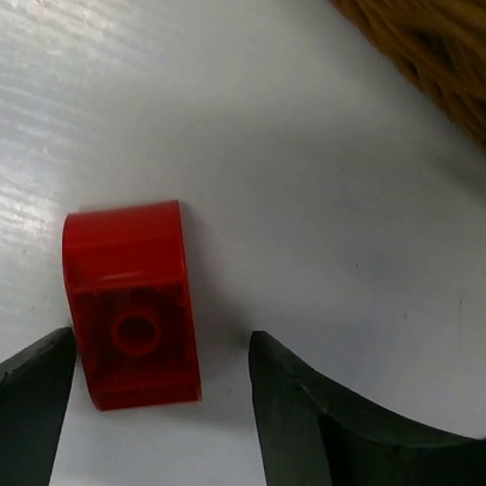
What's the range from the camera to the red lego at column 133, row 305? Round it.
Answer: Its depth is about 12 cm.
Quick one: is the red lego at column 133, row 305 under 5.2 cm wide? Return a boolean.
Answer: True
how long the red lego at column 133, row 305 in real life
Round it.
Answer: 6 cm or so.
